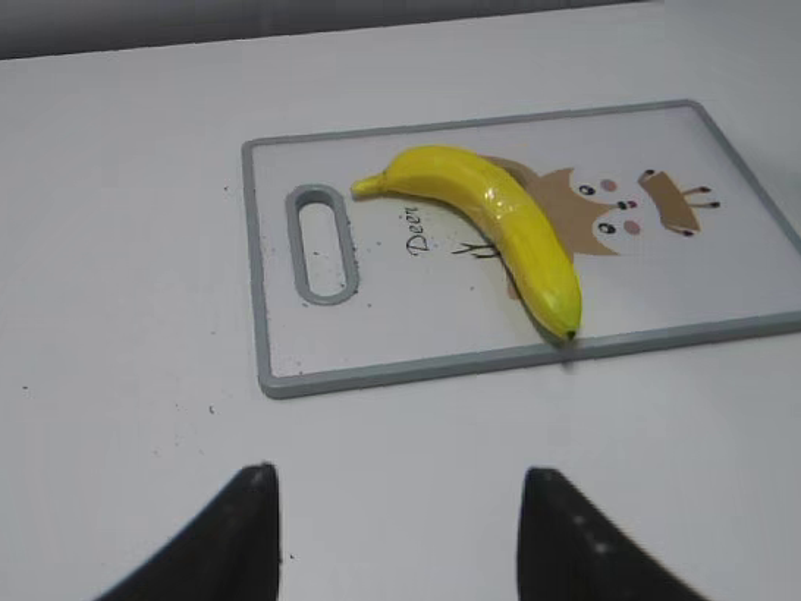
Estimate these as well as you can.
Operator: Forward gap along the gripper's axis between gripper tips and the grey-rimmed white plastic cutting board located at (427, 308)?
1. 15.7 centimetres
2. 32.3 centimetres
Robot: 2.
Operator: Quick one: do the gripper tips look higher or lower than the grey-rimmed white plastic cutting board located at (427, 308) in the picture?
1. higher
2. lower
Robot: 2.
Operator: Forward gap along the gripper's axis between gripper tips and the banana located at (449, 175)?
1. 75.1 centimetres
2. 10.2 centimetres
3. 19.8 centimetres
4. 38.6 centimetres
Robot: 4.
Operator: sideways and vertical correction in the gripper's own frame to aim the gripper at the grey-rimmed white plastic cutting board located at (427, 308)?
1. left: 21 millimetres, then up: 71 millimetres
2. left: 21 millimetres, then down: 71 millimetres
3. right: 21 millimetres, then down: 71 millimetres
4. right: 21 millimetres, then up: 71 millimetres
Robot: 3.
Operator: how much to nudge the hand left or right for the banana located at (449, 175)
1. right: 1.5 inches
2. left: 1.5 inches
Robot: 1.
